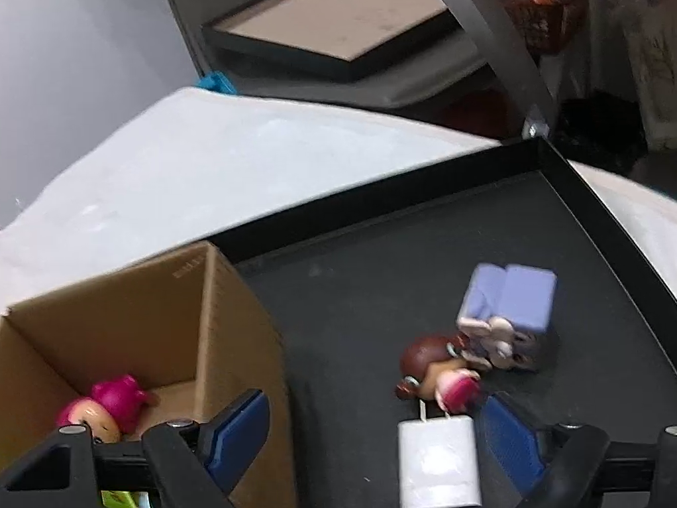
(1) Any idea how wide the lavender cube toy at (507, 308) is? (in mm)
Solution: 44
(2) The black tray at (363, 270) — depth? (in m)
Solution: 0.321
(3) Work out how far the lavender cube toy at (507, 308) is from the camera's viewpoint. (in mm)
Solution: 231
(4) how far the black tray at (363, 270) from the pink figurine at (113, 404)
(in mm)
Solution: 177
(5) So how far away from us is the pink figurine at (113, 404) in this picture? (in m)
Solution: 0.247
